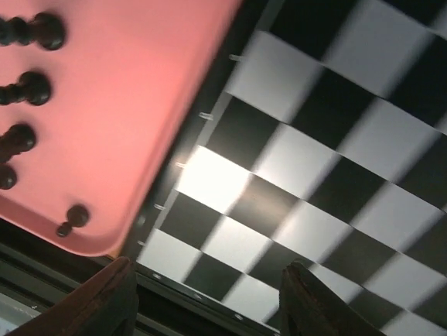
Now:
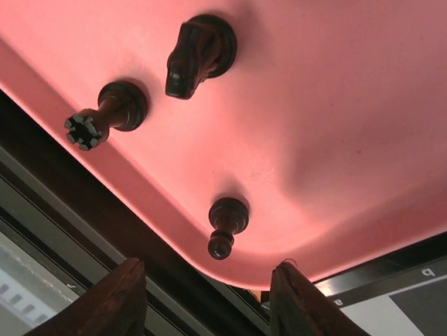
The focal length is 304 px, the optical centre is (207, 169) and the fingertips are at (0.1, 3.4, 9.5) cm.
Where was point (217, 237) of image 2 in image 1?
[62, 226]
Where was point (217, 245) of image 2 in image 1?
[61, 229]
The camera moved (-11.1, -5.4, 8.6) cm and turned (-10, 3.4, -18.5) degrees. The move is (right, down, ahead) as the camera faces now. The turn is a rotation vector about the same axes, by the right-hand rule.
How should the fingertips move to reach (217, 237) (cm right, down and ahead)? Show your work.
Same point in image 1: (62, 226)
Lens distortion: small
Without the rotation = (62, 226) rotated by (10, -3.4, 18.5) degrees = (38, 121)
Shift in x = 38 - 217 = -179 px
Pixels from centre = 38 - 207 = -169 px
Depth = (focal length * move right - pixels from centre * move ahead) / shift = (304 * (-11.1) - (-169) * 8.6) / (-179) = (-3374.4 - (-1453.4)) / (-179) = -1921 / (-179) = 10.7 cm
Right of the camera = (x - centre x) * depth / focal length = (217 - 207) * 10.7 / 304 = 0.4 cm
Down from the camera = (y - centre y) * depth / focal length = (237 - 169) * 10.7 / 304 = 2.4 cm
From the fingertips = (right, down, depth) - fingertips = (0.4, 2.4, 10.7) - (0.1, 3.4, 9.5) = (0.3, -1.0, 1.2) cm
Between the fingers? maybe
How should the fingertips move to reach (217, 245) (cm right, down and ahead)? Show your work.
Same point in image 1: (61, 229)
Lens distortion: small
Without the rotation = (61, 229) rotated by (10, -3.4, 18.5) degrees = (36, 124)
Shift in x = 36 - 217 = -181 px
Pixels from centre = 36 - 207 = -171 px
Depth = (focal length * move right - pixels from centre * move ahead) / shift = (304 * (-11.1) - (-171) * 8.6) / (-181) = (-3374.4 - (-1470.6)) / (-181) = -1903.8 / (-181) = 10.5 cm
Right of the camera = (x - centre x) * depth / focal length = (217 - 207) * 10.5 / 304 = 0.3 cm
Down from the camera = (y - centre y) * depth / focal length = (245 - 169) * 10.5 / 304 = 2.6 cm
From the fingertips = (right, down, depth) - fingertips = (0.3, 2.6, 10.5) - (0.1, 3.4, 9.5) = (0.2, -0.8, 1.0) cm
Between the fingers? maybe
